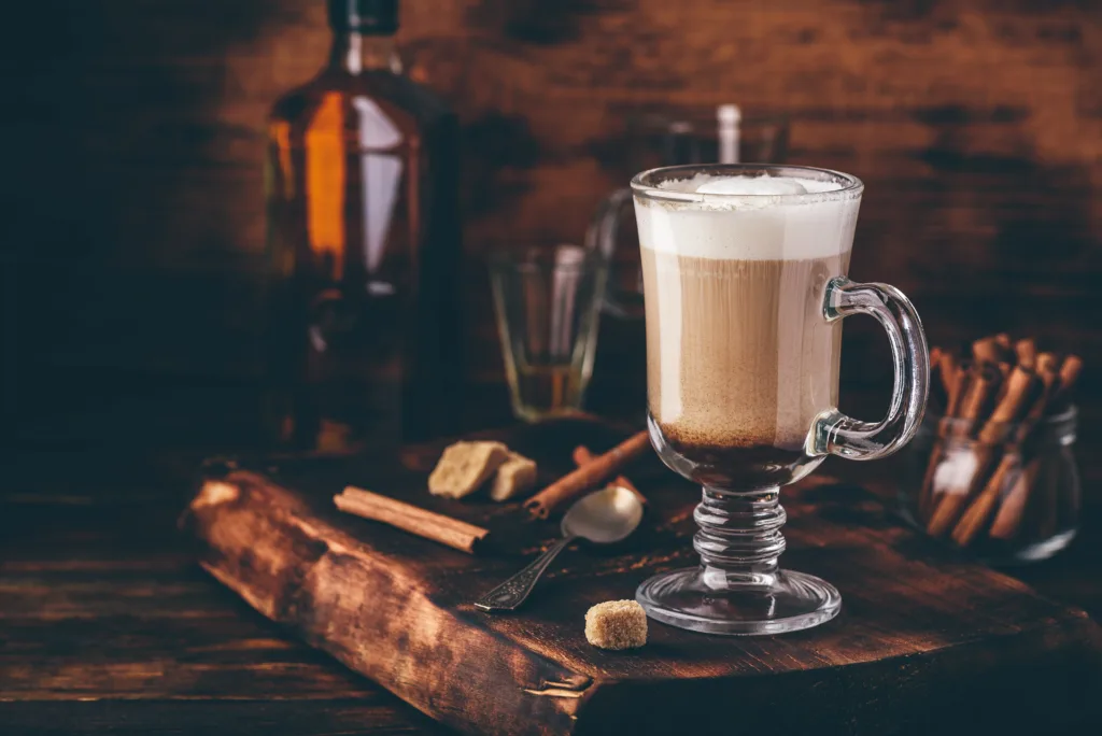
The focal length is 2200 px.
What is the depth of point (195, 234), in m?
1.05
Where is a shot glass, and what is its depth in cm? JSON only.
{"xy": [547, 326], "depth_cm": 94.3}
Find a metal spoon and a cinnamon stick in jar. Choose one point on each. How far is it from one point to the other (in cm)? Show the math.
Metal spoon: at (577, 523), depth ≈ 75.1 cm
Cinnamon stick in jar: at (1025, 441), depth ≈ 78.7 cm
Offset in the image plane ≈ 16.3 cm
Depth offset = 78.7 − 75.1 = 3.6 cm
Straight-line distance = √(offset in the image plane² + depth offset²) = √(16.3² + 3.6²) = 16.7 cm
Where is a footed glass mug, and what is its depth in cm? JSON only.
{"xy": [758, 372], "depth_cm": 68.0}
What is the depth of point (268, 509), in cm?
77.5
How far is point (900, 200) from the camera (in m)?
1.05
